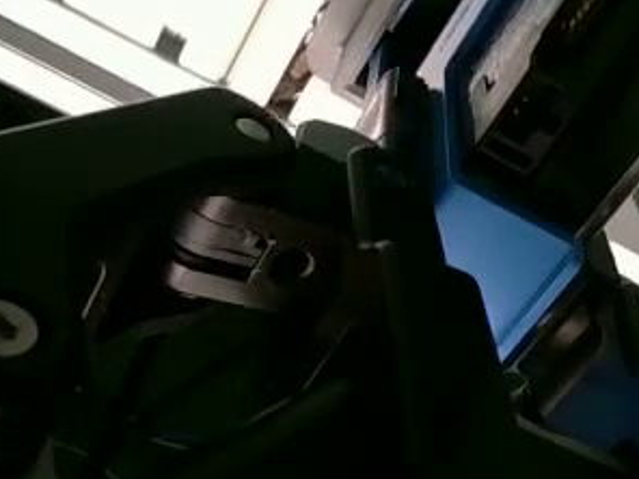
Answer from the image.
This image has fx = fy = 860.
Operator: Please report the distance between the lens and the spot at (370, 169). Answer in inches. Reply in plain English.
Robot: The distance between the lens and the spot at (370, 169) is 4.6 inches.
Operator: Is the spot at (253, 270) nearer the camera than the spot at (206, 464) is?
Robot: Nope.
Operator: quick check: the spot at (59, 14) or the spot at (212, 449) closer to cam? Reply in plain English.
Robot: In the comparison between the spot at (59, 14) and the spot at (212, 449), the closer to the camera is the spot at (212, 449).
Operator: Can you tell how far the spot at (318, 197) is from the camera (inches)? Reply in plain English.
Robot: The distance from the camera to the spot at (318, 197) is 4.5 inches.
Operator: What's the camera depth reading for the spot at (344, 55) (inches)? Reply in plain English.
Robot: Seen from the camera, the spot at (344, 55) lies at a depth of 10.2 inches.
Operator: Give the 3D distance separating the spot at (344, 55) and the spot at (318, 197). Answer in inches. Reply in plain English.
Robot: The direct distance between the spot at (344, 55) and the spot at (318, 197) works out to 6.0 inches.
